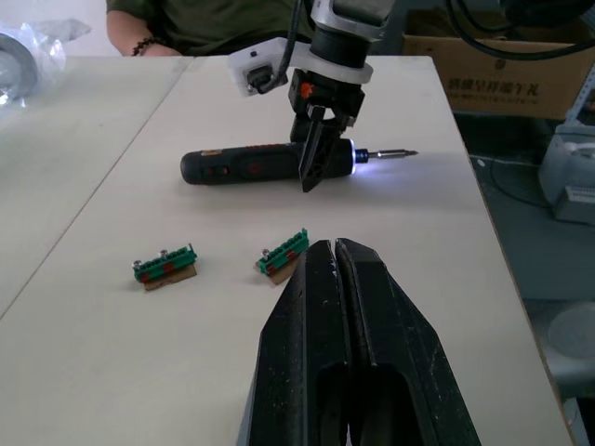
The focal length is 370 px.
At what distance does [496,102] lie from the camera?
1.210 metres

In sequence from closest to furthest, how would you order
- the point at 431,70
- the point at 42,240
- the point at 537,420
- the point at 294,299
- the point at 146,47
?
the point at 294,299, the point at 537,420, the point at 42,240, the point at 431,70, the point at 146,47

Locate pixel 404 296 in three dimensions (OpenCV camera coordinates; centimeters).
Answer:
(2.1, 1.4, 7.0)

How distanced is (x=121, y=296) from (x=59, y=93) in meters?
0.436

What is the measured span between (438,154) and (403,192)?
0.074m

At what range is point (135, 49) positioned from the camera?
28.51 inches

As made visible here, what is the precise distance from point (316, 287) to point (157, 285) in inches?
9.74

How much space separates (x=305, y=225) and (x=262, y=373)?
26.7 centimetres

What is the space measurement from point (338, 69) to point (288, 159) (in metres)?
0.099

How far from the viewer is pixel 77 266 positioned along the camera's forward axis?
12.22 inches

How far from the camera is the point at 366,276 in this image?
2.88 inches

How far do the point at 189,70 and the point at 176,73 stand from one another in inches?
1.02

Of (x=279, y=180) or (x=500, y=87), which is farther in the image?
(x=500, y=87)

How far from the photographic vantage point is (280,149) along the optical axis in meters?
0.346

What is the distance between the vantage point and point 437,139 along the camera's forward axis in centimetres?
40.1

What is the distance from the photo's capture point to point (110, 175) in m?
0.397

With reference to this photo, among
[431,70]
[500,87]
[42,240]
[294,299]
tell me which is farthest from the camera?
[500,87]

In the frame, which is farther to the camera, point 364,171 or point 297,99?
point 364,171

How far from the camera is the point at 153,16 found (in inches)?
31.84

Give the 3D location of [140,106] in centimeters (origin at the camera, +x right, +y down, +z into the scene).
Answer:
(-21.6, -16.2, 50.6)

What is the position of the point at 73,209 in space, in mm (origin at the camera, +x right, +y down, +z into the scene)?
(-222, -13, 362)

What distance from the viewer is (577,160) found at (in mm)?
1092

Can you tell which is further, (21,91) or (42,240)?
(21,91)
